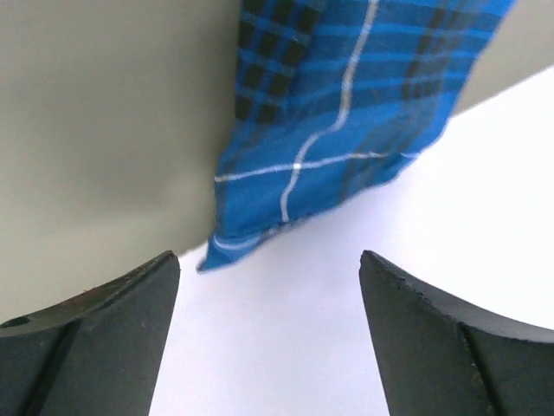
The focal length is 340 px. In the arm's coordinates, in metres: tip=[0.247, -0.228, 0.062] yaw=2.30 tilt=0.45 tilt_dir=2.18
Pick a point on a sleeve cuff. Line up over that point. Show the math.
Sleeve cuff: pixel (338, 130)
Going straight down, the gripper lands at: (239, 202)
Gap right in the image ≈ 0.048 m
Gap up in the image ≈ 0.032 m
Image right, in the arm's axes = (cos(yaw), sin(yaw)) = (cos(2.30), sin(2.30)) = (-0.666, 0.746)
Image up, in the arm's axes = (-sin(yaw), cos(yaw)) = (-0.746, -0.666)
Move = gap right × image right + gap up × image up = 0.048 × (-0.666, 0.746) + 0.032 × (-0.746, -0.666) = (-0.056, 0.014) m
Target = tip + move = (0.247, -0.228) + (-0.056, 0.014) = (0.191, -0.214) m
Length of the move = √((-0.056)² + 0.014²) = 0.058 m
Lined up already (within 0.02 m)? 0.058 ≥ 0.02, so no
